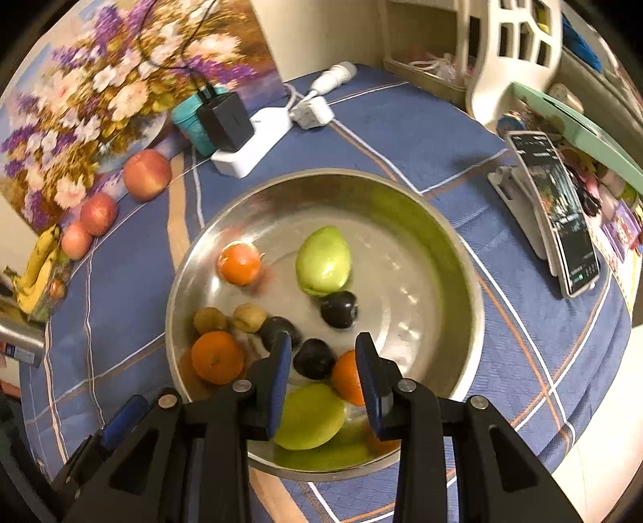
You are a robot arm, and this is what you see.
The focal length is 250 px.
Q: What distance is the apple near (147, 174) from the camera at?
A: approx. 259 mm
Q: What distance is the steel bowl near (462, 258) from the camera at?
A: approx. 149 mm
Q: What distance is the surface at (446, 83) from the camera at?
A: approx. 303 mm
